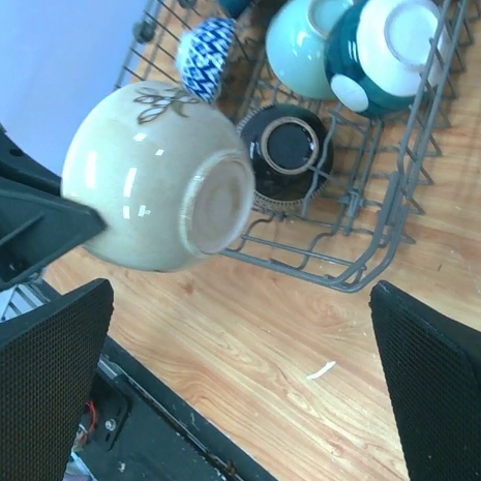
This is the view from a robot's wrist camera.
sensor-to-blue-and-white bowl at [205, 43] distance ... 53.1cm
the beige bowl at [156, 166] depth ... 21.9cm
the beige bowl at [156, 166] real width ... 8.7cm
